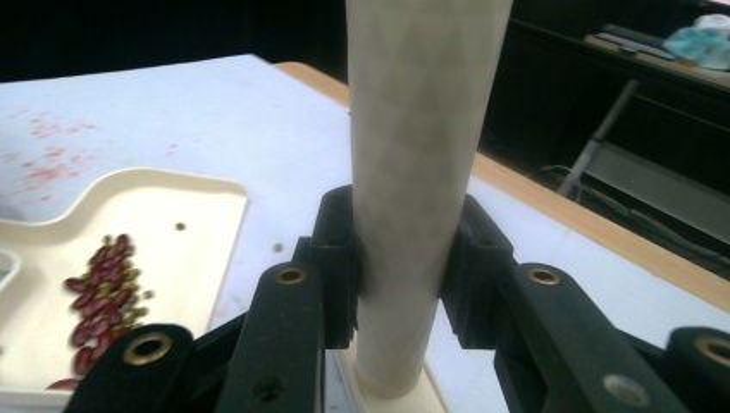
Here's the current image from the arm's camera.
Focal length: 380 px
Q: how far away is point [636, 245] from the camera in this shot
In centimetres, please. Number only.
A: 40.3
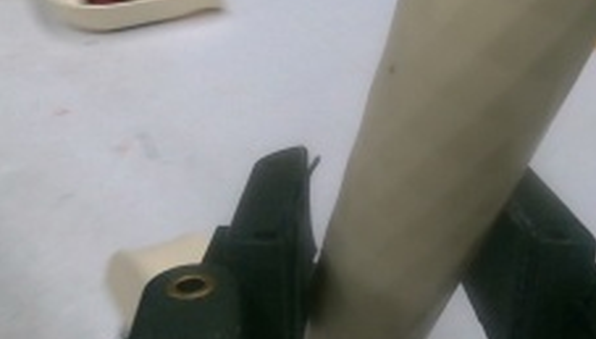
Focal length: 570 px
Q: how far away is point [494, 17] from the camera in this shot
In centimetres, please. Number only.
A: 5.9
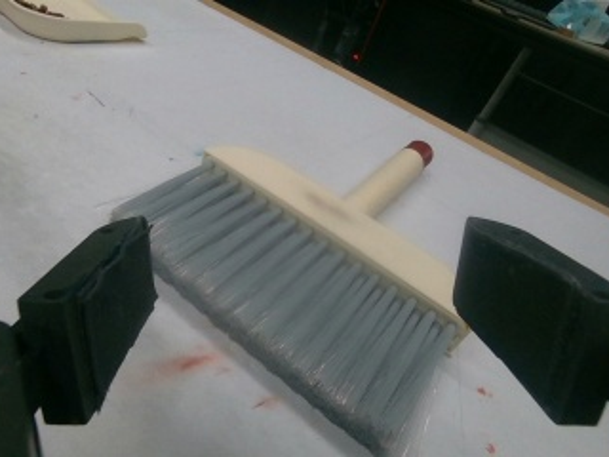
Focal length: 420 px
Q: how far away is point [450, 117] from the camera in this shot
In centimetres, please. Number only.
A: 175.1
